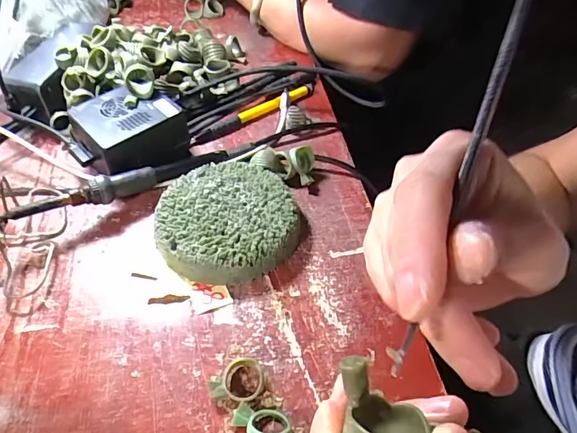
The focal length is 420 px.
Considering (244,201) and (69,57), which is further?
(69,57)

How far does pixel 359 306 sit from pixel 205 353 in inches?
4.02

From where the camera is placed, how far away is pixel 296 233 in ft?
0.987

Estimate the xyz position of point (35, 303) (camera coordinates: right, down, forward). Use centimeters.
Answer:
(-17.5, 6.0, 26.7)

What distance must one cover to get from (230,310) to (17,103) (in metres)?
0.297

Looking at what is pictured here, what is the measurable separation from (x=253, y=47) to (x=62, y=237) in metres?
0.330

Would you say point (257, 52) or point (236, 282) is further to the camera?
point (257, 52)

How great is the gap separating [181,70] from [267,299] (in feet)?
0.807

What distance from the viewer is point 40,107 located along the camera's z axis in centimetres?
37.4

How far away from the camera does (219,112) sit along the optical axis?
0.407m

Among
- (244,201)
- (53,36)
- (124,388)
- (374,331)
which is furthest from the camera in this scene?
(53,36)

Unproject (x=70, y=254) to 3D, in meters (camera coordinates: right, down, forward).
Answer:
(-0.165, 0.028, 0.298)

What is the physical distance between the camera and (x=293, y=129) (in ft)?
1.293

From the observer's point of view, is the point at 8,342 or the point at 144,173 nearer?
the point at 8,342

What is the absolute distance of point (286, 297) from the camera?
0.280m

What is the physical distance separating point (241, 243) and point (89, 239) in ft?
0.413

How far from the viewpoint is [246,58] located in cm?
49.2

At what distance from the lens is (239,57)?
0.495 metres

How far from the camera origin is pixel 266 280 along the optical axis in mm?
289

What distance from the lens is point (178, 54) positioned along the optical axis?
16.45 inches

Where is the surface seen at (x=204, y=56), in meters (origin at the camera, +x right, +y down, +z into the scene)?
(-0.092, -0.172, 0.452)

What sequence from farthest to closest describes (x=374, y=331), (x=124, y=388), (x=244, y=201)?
(x=244, y=201), (x=374, y=331), (x=124, y=388)

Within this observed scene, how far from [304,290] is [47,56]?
1.229ft
